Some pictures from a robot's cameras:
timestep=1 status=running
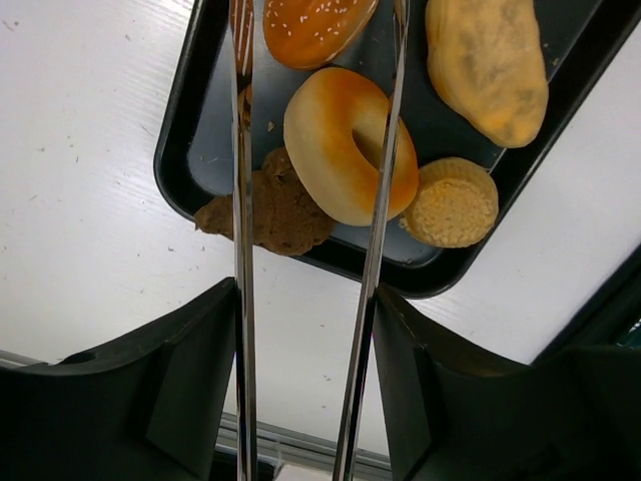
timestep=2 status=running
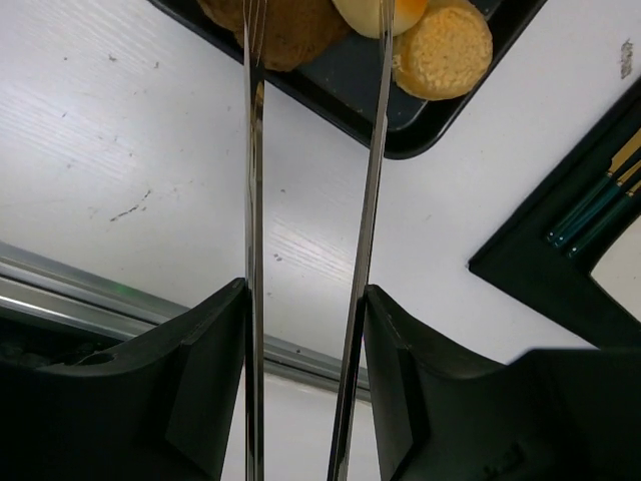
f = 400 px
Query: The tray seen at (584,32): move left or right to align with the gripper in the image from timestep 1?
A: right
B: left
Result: B
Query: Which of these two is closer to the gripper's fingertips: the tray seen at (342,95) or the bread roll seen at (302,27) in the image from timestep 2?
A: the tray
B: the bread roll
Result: B
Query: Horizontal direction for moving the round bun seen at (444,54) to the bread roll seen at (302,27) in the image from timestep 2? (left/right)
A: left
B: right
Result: A
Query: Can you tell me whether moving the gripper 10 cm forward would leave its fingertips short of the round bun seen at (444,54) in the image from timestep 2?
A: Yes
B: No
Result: A
